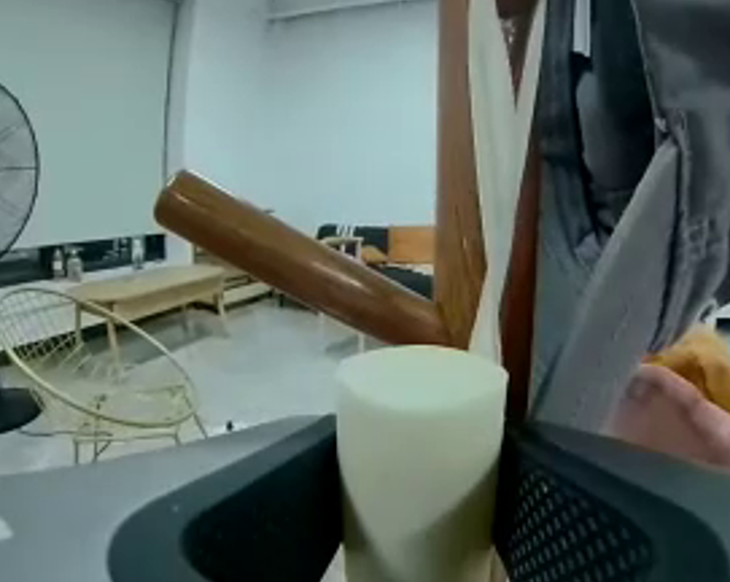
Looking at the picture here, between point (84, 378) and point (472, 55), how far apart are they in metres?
2.40

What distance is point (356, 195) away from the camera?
3.46 meters

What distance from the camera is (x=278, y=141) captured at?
11.746 feet

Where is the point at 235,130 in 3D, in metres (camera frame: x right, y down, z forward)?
(-1.158, -1.359, 3.338)

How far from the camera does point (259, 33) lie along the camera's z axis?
3.30 m

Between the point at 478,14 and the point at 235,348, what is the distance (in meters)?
2.56

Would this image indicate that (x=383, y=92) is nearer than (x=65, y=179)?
No

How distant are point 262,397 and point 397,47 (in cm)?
289.3

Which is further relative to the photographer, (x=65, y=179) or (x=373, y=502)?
(x=65, y=179)

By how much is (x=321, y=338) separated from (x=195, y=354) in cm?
77.0

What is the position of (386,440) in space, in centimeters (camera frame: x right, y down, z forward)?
(0.4, 3.2, 8.6)

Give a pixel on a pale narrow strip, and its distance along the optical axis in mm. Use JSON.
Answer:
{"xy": [496, 154], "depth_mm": 93}

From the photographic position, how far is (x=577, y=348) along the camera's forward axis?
9.6 cm

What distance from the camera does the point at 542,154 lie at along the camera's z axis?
0.09m

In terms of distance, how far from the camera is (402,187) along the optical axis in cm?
331.0

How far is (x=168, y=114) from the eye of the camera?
2911 millimetres

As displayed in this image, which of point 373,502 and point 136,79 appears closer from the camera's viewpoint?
point 373,502

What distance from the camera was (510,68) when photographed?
0.10 m
